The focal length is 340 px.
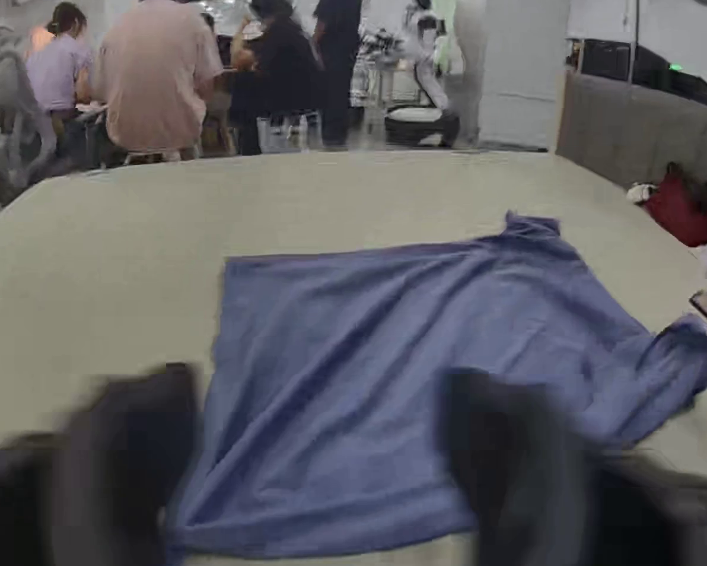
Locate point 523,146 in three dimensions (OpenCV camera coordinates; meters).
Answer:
(1.831, -1.349, 3.092)

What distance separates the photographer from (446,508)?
9.44 inches

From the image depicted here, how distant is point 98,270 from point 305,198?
44.4 cm

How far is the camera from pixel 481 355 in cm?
37.0

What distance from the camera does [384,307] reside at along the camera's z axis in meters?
0.417

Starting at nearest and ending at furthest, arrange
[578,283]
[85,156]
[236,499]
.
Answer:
[236,499] → [578,283] → [85,156]

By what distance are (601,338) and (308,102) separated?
76.12 inches

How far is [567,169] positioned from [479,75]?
2.398 meters

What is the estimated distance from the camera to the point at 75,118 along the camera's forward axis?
1071mm

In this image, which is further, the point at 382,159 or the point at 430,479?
the point at 382,159

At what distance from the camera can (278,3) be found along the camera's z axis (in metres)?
1.413

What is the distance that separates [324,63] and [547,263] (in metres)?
2.088

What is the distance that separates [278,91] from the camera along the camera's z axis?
171.4cm

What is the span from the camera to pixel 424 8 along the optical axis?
230.1 centimetres

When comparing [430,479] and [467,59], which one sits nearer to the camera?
[430,479]

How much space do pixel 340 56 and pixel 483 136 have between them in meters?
1.776

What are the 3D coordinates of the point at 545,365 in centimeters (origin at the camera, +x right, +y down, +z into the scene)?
(22.6, 10.4, 35.7)

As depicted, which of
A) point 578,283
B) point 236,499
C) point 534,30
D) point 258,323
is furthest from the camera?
point 534,30

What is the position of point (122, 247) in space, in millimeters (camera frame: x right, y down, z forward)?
(-408, -49, 505)

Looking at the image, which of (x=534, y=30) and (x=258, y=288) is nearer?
(x=258, y=288)

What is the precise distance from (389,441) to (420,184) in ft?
2.173

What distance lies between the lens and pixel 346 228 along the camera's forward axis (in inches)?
23.85

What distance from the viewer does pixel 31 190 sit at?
72.1cm
